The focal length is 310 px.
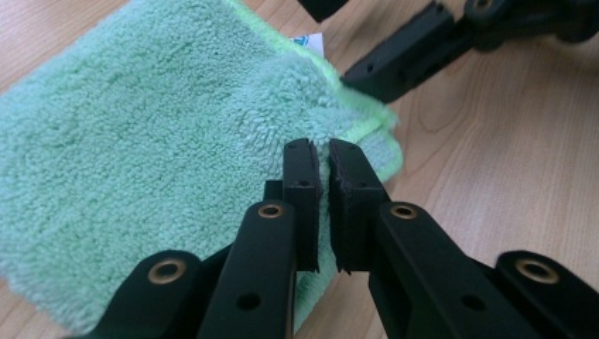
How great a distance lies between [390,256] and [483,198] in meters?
0.103

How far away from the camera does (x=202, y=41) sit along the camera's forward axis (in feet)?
0.367

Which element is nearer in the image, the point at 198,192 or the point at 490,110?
the point at 198,192

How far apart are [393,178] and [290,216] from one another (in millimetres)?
79

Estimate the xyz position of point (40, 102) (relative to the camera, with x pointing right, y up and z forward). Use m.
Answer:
(-0.080, 0.021, 0.094)

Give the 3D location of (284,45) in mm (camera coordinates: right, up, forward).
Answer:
(-6, 51, 126)

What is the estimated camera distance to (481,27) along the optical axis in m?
0.098

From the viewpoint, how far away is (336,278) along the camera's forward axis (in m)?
0.120

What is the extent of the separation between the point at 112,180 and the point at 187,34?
0.188 ft

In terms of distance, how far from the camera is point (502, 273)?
5.8 centimetres

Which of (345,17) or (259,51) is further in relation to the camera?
(345,17)

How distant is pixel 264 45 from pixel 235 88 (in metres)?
0.024

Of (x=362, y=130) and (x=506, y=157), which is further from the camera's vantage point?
(x=506, y=157)

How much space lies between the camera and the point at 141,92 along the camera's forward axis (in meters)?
0.101

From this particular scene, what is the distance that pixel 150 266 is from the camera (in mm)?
61

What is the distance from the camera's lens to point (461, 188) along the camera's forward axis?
5.60 inches

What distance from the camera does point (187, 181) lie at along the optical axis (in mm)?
97
